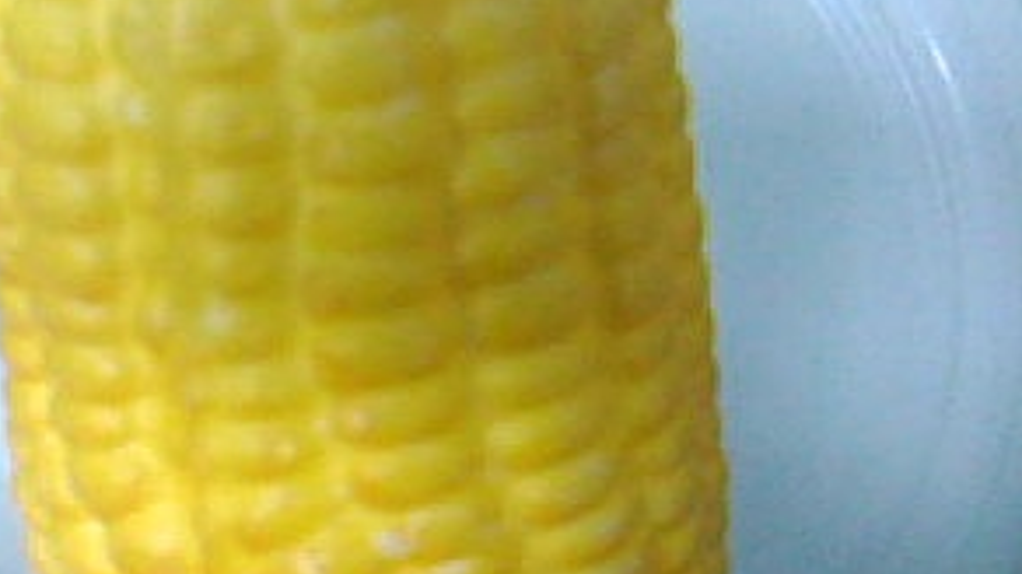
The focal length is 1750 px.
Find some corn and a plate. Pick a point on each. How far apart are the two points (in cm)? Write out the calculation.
Corn: pixel (344, 232), depth ≈ 9.1 cm
Plate: pixel (894, 134), depth ≈ 26.4 cm
Offset across the image ≈ 8.0 cm
Depth offset = 26.4 − 9.1 = 17.3 cm
Distance = √(offset across the image² + depth offset²) = √(8.0² + 17.3²) = 19.1 cm
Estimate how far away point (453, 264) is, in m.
0.093
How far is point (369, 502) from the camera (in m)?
0.096
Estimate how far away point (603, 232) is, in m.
0.097
